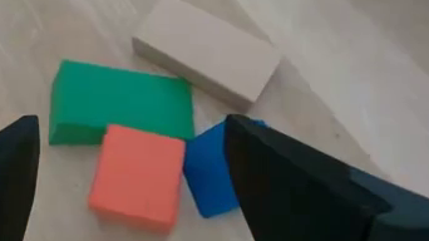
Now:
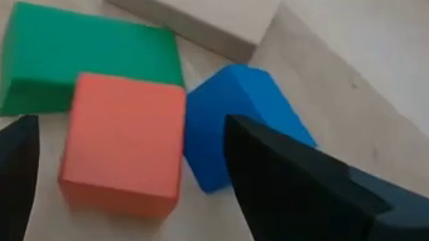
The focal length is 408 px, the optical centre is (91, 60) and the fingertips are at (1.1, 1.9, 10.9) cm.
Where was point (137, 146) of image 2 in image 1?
[145, 184]
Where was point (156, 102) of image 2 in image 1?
[162, 150]
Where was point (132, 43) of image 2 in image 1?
[153, 94]
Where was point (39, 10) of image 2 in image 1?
[81, 67]
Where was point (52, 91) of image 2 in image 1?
[87, 132]
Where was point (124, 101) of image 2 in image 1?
[139, 148]
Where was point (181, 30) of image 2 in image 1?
[195, 82]
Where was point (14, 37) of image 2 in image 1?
[60, 89]
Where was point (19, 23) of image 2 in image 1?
[65, 78]
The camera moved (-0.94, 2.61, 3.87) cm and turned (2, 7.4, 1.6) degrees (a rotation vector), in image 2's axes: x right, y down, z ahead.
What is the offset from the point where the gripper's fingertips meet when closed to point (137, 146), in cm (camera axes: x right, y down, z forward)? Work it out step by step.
Same point in image 1: (145, 184)
Lens distortion: small
Corrected for the turn = (145, 184) rotated by (-2, -7.4, -1.6) degrees = (96, 198)
Parallax in y = 198 − 146 = 52 px
Pixels from centre = 198 − 60 = 138 px
Depth = (focal length × move down − pixels from centre × move ahead) ÷ parallax = (408 × 2.61 − 138 × 3.87) ÷ 52 = (1064.88 − 534.06) ÷ 52 = 530.82 ÷ 52 = 10.2 cm
Right of the camera = (x − centre x) × depth ÷ focal length = (137 − 91) × 10.2 ÷ 408 = 1.1 cm
Down from the camera = (y − centre y) × depth ÷ focal length = (146 − 60) × 10.2 ÷ 408 = 2.1 cm
Offset = (right, down, depth) − fingertips = (1.1, 2.1, 10.2) − (1.1, 1.9, 10.9) = (0.0, 0.2, -0.7) cm
Between the fingers? yes
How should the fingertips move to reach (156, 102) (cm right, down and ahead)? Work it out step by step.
Same point in image 1: (162, 150)
Lens distortion: small
Corrected for the turn = (162, 150) rotated by (-2, -7.4, -1.6) degrees = (112, 162)
Parallax in y = 162 − 102 = 60 px
Pixels from centre = 162 − 60 = 102 px
Depth = (focal length × move down − pixels from centre × move ahead) ÷ parallax = (408 × 2.61 − 102 × 3.87) ÷ 60 = (1064.88 − 394.74) ÷ 60 = 670.14 ÷ 60 = 11.2 cm
Right of the camera = (x − centre x) × depth ÷ focal length = (156 − 91) × 11.2 ÷ 408 = 1.8 cm
Down from the camera = (y − centre y) × depth ÷ focal length = (102 − 60) × 11.2 ÷ 408 = 1.2 cm
Offset = (right, down, depth) − fingertips = (1.8, 1.2, 11.2) − (1.1, 1.9, 10.9) = (0.7, -0.7, 0.3) cm
Between the fingers? yes
